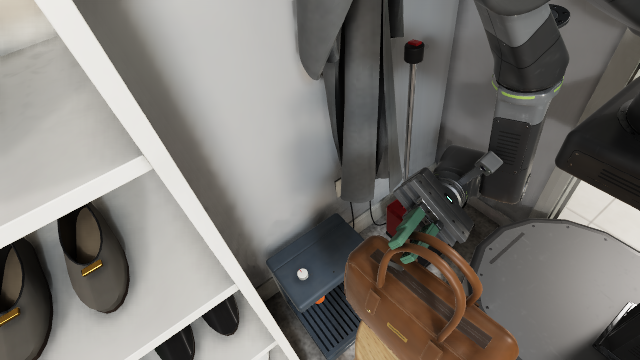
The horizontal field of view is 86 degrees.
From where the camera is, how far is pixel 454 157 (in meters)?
0.563

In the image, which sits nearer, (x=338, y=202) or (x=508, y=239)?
(x=508, y=239)

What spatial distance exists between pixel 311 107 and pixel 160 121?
389 mm

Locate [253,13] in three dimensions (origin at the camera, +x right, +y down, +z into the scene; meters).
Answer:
(-0.135, -0.339, 0.702)

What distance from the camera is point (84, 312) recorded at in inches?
18.99

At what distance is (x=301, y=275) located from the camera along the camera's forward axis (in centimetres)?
103.7

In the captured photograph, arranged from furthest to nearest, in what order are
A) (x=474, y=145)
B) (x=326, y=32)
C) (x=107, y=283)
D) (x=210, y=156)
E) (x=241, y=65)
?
(x=474, y=145), (x=210, y=156), (x=241, y=65), (x=326, y=32), (x=107, y=283)

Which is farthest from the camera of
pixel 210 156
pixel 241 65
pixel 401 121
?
pixel 401 121

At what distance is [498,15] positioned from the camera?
0.320 m

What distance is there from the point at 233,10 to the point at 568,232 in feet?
3.769

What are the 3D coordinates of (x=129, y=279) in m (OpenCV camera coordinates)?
(-0.280, 0.146, 0.507)

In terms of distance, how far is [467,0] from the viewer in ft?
3.381

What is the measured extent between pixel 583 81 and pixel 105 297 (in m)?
1.134

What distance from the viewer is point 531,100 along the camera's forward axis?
39.2cm

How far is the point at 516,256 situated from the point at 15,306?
1174 mm

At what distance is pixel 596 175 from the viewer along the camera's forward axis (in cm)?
58.9

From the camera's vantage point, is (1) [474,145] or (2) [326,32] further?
(1) [474,145]

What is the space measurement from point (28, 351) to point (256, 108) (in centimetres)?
59.7

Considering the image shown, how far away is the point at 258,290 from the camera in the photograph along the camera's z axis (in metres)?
1.268

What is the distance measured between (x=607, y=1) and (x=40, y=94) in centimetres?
60.5

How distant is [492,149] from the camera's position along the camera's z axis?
47.9 centimetres

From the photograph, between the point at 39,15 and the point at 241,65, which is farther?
the point at 241,65

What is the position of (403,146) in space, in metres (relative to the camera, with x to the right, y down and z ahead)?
(0.323, -0.130, 1.332)
